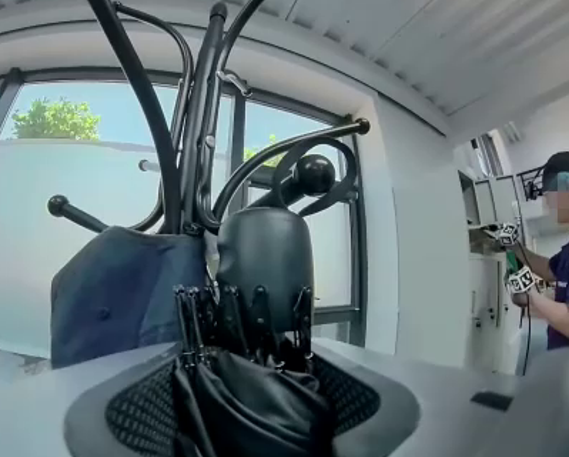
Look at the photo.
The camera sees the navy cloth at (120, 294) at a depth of 11.0 cm.
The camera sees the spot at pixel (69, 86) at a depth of 82.1 cm.
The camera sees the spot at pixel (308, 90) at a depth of 139.7 cm.
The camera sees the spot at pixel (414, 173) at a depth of 151.3 cm.
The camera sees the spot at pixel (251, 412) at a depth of 7.3 cm.
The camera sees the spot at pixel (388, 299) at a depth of 124.4 cm.
